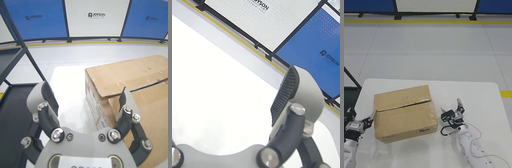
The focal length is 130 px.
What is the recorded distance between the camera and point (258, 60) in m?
1.93

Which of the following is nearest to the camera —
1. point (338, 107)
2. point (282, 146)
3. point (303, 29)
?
point (282, 146)

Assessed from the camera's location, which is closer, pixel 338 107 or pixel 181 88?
pixel 181 88

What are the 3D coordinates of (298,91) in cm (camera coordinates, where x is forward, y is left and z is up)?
(9.2, -2.6, -0.6)

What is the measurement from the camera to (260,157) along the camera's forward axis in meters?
0.06

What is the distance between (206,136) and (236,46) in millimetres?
1712

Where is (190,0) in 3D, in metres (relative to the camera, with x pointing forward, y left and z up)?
(1.823, 1.042, 1.331)

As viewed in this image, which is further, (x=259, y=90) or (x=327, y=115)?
(x=327, y=115)

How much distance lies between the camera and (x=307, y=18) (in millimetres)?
2014

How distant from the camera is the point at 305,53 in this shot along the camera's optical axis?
2.37 meters

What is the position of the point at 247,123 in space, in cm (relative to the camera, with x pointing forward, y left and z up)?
(25.1, 1.7, -7.2)

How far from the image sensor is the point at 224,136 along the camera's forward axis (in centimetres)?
20.9

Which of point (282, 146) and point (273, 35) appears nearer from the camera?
point (282, 146)

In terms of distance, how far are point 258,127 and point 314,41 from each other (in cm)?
228.6

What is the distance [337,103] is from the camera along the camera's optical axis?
9.341 feet

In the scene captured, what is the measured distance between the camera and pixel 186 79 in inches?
8.48

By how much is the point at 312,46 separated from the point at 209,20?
66.69 inches

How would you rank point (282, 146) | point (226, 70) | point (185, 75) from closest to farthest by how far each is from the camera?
point (282, 146)
point (185, 75)
point (226, 70)

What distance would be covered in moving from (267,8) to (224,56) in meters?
1.98

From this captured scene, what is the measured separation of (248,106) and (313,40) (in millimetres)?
2264

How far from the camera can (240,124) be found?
240 millimetres

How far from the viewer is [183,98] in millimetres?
194

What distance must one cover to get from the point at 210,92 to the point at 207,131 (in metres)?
0.07
